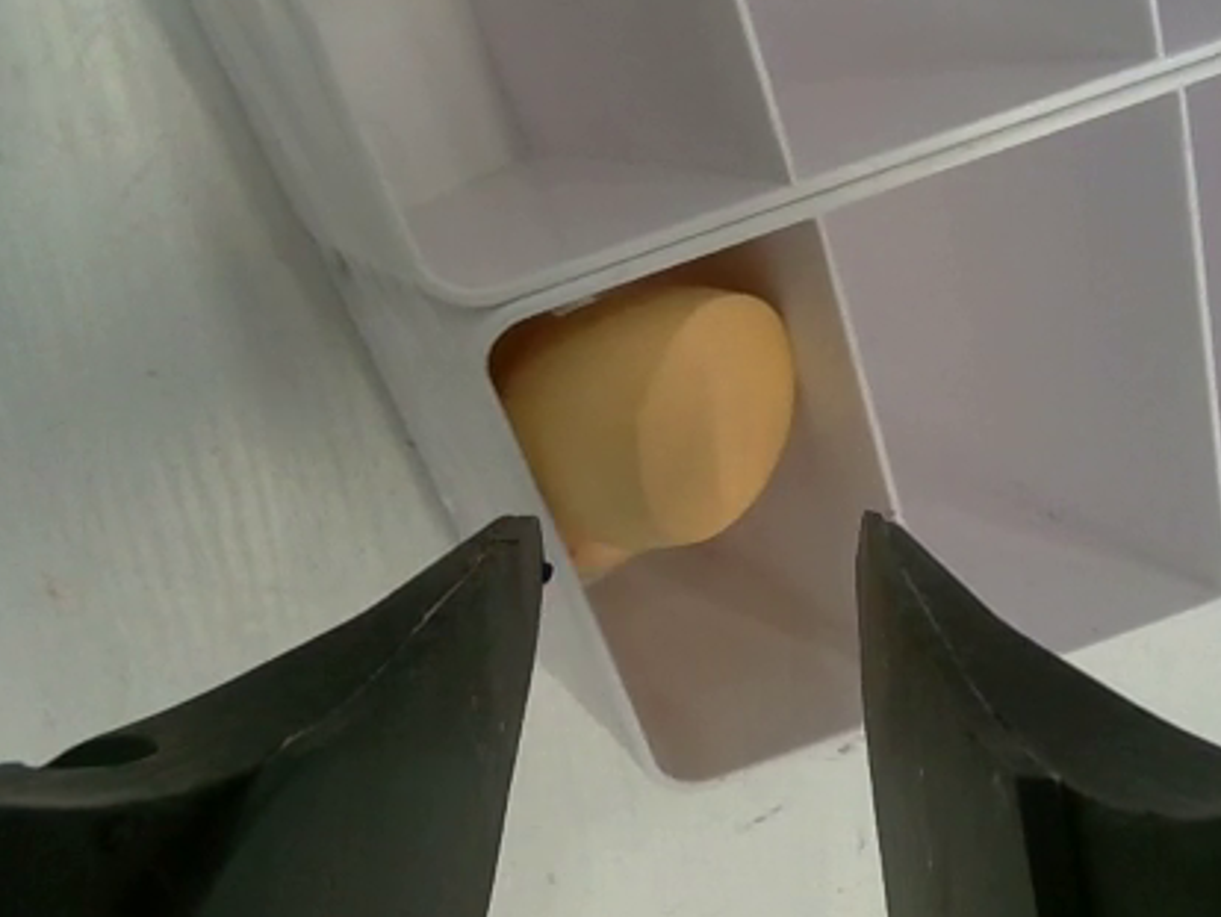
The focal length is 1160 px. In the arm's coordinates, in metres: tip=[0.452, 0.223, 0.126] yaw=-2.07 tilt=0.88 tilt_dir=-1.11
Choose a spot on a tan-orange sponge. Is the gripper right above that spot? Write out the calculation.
Tan-orange sponge: at (659, 417)
Where the gripper would land: (610, 506)
Offset right in the picture ≈ 0.007 m
Offset up in the picture ≈ 0.013 m
Picture right, in the arm's axes = (cos(yaw), sin(yaw)) = (cos(-2.07), sin(-2.07)) = (-0.479, -0.878)
Picture up, in the arm's axes = (-sin(yaw), cos(yaw)) = (0.878, -0.479)
Move = offset right · picture right + offset up · picture up = 0.007 · (-0.479, -0.878) + 0.013 · (0.878, -0.479) = (0.008, -0.012) m
Target = tip + move = (0.452, 0.223) + (0.008, -0.012) = (0.460, 0.211) m
Distance to move = √(0.008² + (-0.012)²) = 0.014 m
Lined up (within 0.02 m)? 0.014 < 0.02, so yes
